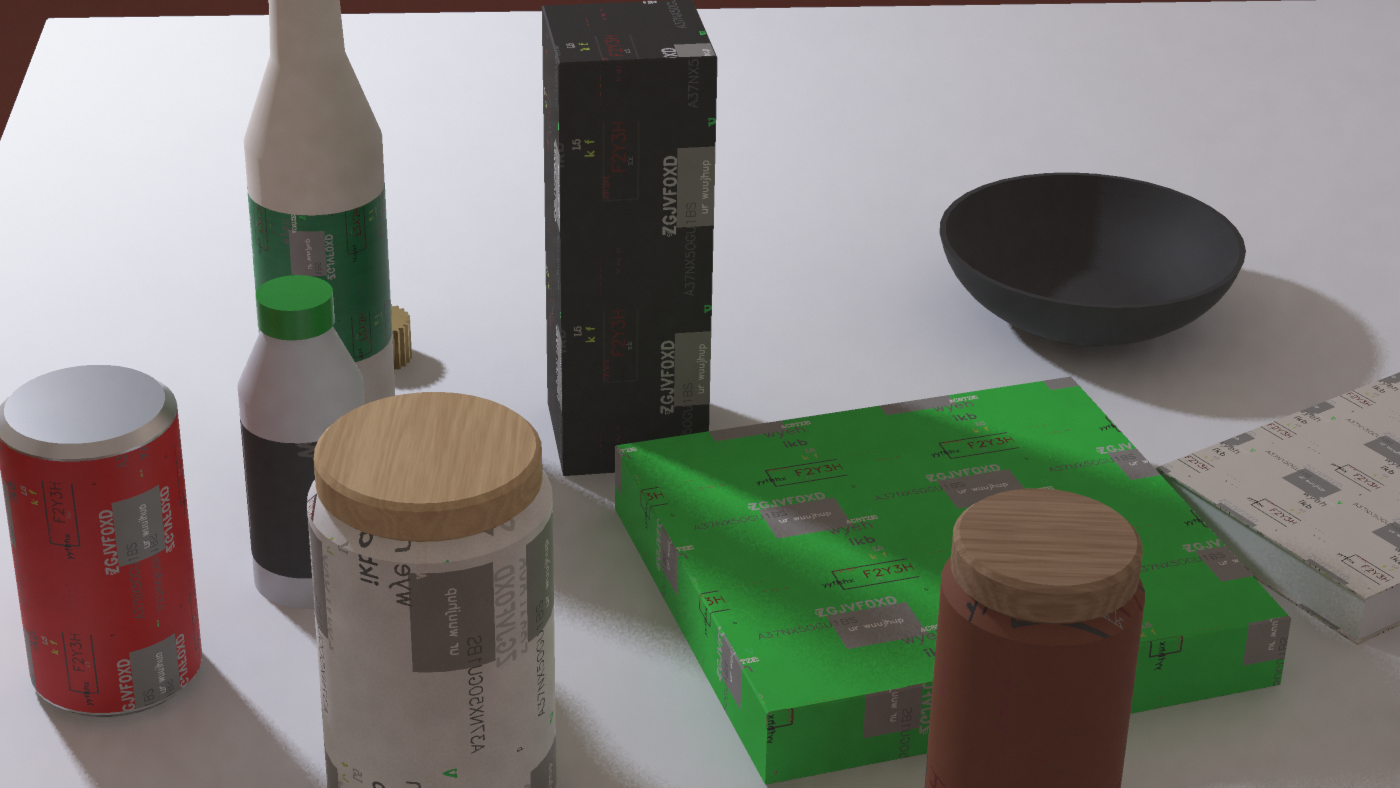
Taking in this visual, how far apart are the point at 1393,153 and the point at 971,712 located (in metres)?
0.726

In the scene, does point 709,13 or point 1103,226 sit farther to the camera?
point 709,13

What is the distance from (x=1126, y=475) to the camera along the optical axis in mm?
1055

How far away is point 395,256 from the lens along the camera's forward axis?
50.94 inches

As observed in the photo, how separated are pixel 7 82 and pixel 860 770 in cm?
292.1

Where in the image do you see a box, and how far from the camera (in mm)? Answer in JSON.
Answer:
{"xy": [863, 549], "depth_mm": 1002}

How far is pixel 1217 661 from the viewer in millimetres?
966

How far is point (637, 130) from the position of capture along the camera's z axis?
103.1 centimetres

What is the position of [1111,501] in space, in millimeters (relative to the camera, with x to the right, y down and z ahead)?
(171, 45, 1037)

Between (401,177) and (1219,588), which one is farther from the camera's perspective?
(401,177)

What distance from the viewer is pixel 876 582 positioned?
982 millimetres

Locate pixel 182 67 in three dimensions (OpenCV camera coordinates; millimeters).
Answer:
(-313, -197, 1507)

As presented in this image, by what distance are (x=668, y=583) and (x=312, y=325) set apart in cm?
17.9

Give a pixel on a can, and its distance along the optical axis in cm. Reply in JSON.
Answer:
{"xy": [100, 539], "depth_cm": 90.9}

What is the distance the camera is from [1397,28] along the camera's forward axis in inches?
62.94

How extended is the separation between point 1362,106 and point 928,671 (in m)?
0.694

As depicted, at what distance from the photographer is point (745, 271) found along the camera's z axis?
50.64 inches

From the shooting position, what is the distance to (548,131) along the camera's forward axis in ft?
3.518

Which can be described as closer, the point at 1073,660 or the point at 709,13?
the point at 1073,660
